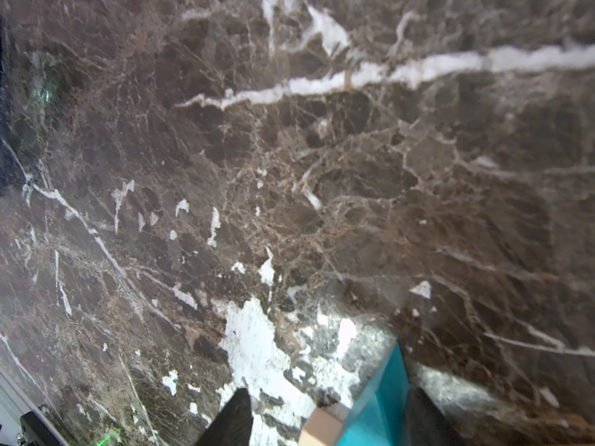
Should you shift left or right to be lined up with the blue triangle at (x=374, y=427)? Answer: right
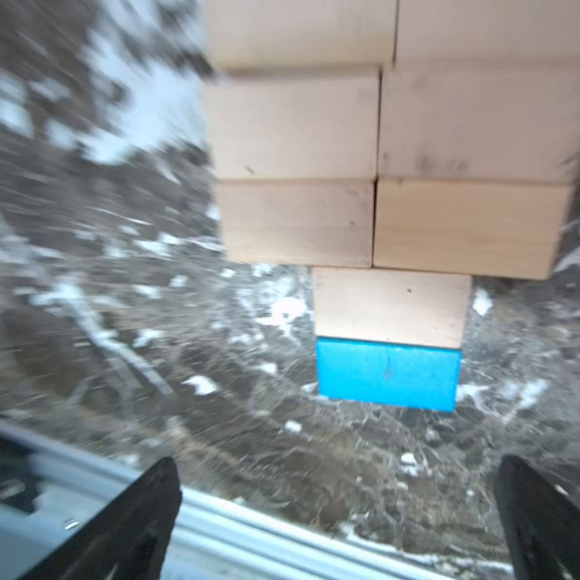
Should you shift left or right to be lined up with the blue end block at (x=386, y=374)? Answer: right
